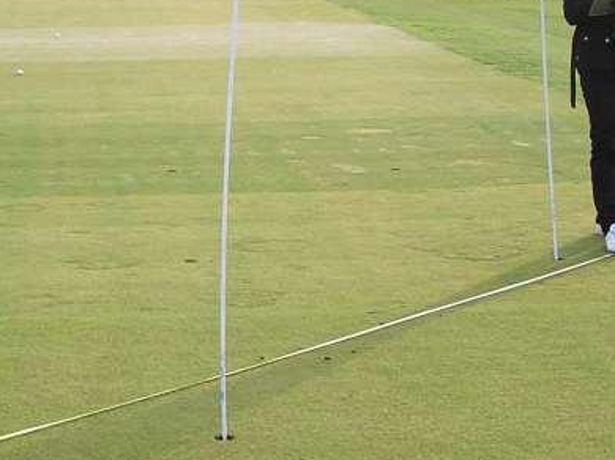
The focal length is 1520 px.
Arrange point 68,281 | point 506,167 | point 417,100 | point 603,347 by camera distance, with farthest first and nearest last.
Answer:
point 417,100, point 506,167, point 68,281, point 603,347

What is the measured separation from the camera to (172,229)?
10.9m

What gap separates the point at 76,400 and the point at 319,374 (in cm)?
120

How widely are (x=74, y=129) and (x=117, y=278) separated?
6.85 m

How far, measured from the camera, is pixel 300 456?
609cm

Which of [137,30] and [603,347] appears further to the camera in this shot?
[137,30]

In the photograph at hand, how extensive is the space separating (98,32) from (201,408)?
71.2ft

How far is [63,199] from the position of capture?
12.1 meters

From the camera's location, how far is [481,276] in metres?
9.36

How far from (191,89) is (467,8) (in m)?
15.7

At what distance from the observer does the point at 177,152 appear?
14.6 metres

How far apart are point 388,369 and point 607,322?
1.47 metres

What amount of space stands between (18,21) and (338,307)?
2314 cm

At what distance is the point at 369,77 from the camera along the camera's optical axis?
20411 millimetres

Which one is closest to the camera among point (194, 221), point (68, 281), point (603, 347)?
point (603, 347)

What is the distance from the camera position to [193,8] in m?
33.5

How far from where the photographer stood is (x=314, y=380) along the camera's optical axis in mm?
7175

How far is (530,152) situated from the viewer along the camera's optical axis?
14355 millimetres

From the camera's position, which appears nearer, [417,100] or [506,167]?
[506,167]

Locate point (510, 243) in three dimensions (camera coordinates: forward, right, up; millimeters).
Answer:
(10354, 1345, -89)

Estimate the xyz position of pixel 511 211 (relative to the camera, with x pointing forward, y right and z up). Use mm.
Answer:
(11515, 1508, 136)

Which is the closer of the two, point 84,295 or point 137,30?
point 84,295

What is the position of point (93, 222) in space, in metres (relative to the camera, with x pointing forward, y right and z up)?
(11.10, -1.57, 0.05)
